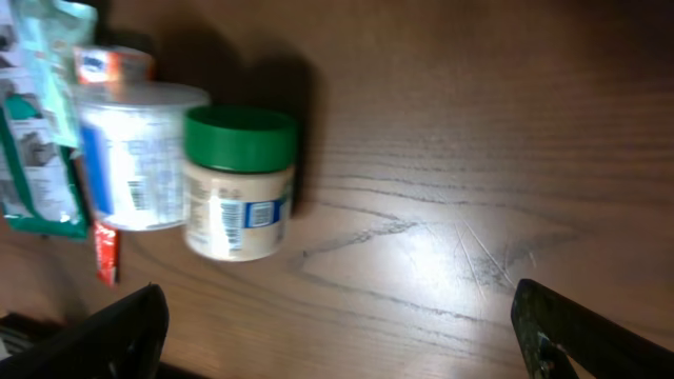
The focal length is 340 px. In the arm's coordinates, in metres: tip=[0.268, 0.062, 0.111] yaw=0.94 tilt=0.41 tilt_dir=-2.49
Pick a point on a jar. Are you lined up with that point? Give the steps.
Jar: pixel (239, 137)
Where the gripper would land: (416, 186)
Gap right in the picture ~ -0.082 m
Gap up in the picture ~ 0.032 m
Picture right, in the arm's axes = (cos(yaw), sin(yaw)) = (cos(0.94), sin(0.94)) = (0.590, 0.808)
Picture up, in the arm's axes = (-sin(yaw), cos(yaw)) = (-0.808, 0.590)
Move = gap right * picture right + gap up * picture up = -0.082 * (0.590, 0.808) + 0.032 * (-0.808, 0.590) = (-0.074, -0.047) m
New position = tip + move = (0.268, 0.062) + (-0.074, -0.047) = (0.194, 0.015) m
Length of the move = sqrt((-0.074)**2 + (-0.047)**2) = 0.088 m
Lined up (within 0.02 m)? 0.088 >= 0.02, so no
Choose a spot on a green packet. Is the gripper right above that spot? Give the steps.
Green packet: pixel (43, 204)
Where the gripper would land: (416, 186)
Gap right in the picture ~ -0.386 m
Gap up in the picture ~ -0.069 m
Picture right, in the arm's axes = (cos(yaw), sin(yaw)) = (cos(0.94), sin(0.94)) = (0.590, 0.808)
Picture up, in the arm's axes = (-sin(yaw), cos(yaw)) = (-0.808, 0.590)
Move = gap right * picture right + gap up * picture up = -0.386 * (0.590, 0.808) + (-0.069) * (-0.808, 0.590) = (-0.172, -0.353) m
New position = tip + move = (0.268, 0.062) + (-0.172, -0.353) = (0.096, -0.291) m
Length of the move = sqrt((-0.172)**2 + (-0.353)**2) = 0.393 m
Lined up (within 0.02 m)? 0.393 >= 0.02, so no
